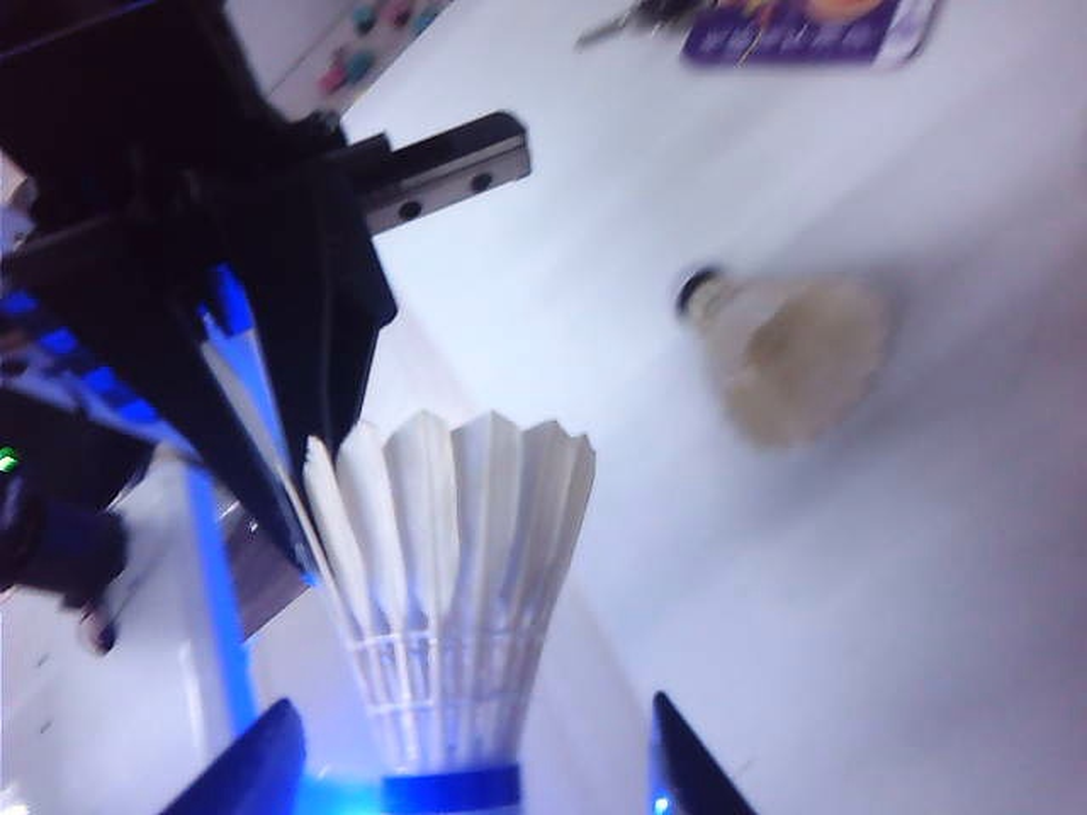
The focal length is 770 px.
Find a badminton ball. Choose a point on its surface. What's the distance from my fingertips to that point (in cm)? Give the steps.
Where the fingertips would meet: at (481, 705), depth: about 9.6 cm
Badminton ball: at (794, 347), depth: about 27.9 cm
Forward = object depth - fingertip depth = 27.9 - 9.6 = 18.3 cm
Right of the fingertips: about 9.6 cm
Down from the fingertips: about -5.8 cm
Straight-line distance = sqrt(forward^2 + right^2 + down^2) = sqrt(18.3^2 + 9.6^2 + (-5.8)^2) = 21.5 cm
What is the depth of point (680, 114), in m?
0.376
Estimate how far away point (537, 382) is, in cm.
36.3
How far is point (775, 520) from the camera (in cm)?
28.0
